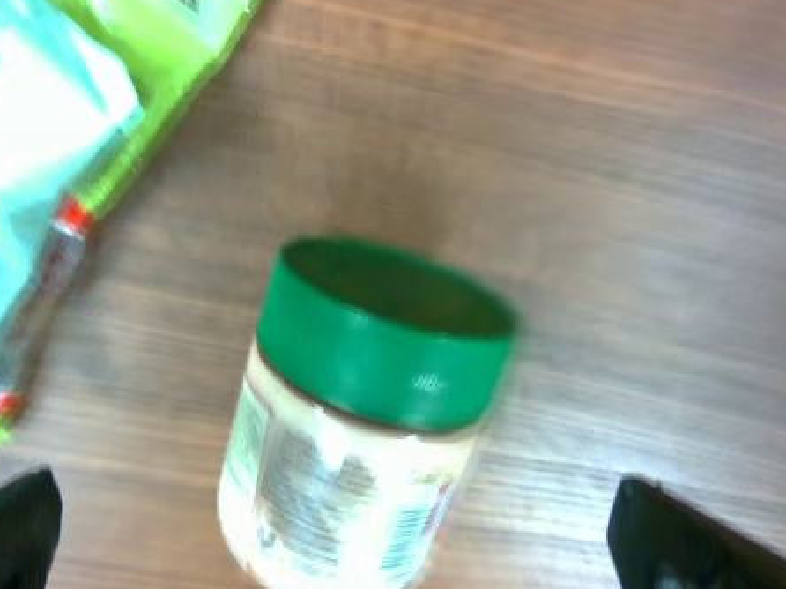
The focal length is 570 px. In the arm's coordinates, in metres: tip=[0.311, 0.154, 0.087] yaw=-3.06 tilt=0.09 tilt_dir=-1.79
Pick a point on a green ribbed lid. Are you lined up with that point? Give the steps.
Green ribbed lid: pixel (385, 335)
Spot straight below the gripper: (331, 404)
Error right in the picture: about 0.011 m
Error up in the picture: about 0.015 m
Picture right, in the arm's axes = (cos(yaw), sin(yaw)) = (cos(-3.06), sin(-3.06)) = (-0.997, -0.082)
Picture up, in the arm's axes = (-sin(yaw), cos(yaw)) = (0.082, -0.997)
Move = error right * picture right + error up * picture up = 0.011 * (-0.997, -0.082) + 0.015 * (0.082, -0.997) = (-0.010, -0.016) m
Goal = tip + move = (0.311, 0.154) + (-0.010, -0.016) = (0.301, 0.138) m
Length of the move = sqrt((-0.010)^2 + (-0.016)^2) = 0.019 m
Lined up (within 0.02 m)? 0.019 < 0.02, so yes
